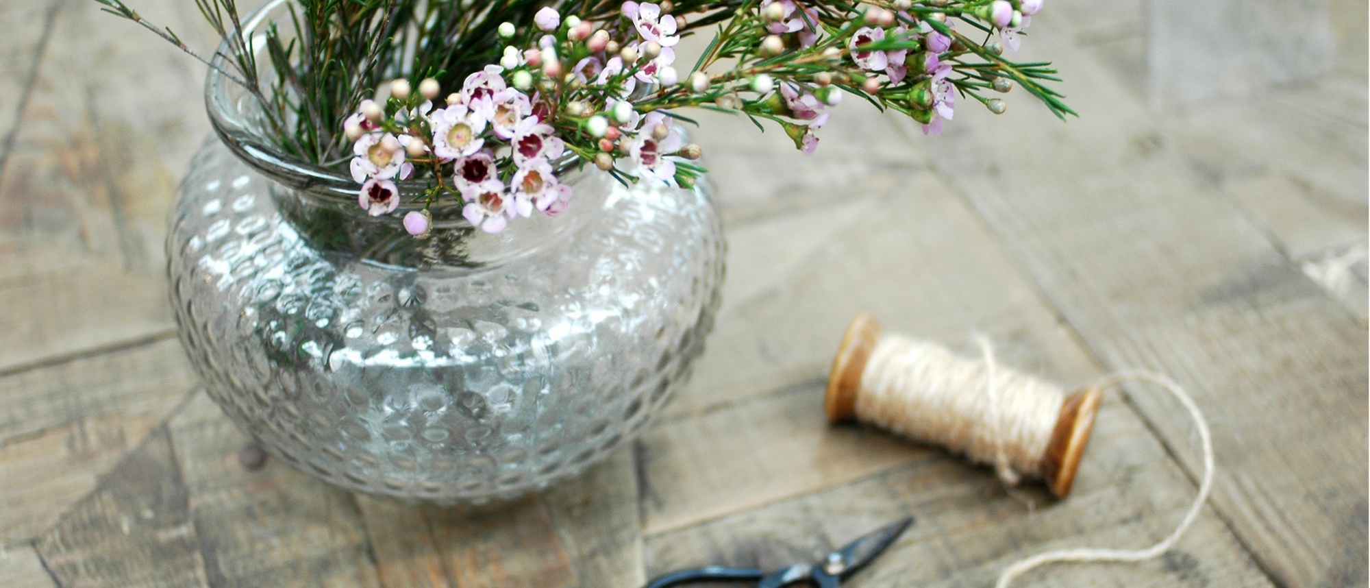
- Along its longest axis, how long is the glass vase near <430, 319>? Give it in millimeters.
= 147
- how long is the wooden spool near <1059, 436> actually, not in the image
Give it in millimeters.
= 85
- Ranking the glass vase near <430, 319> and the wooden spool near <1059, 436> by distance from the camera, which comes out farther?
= wooden spool
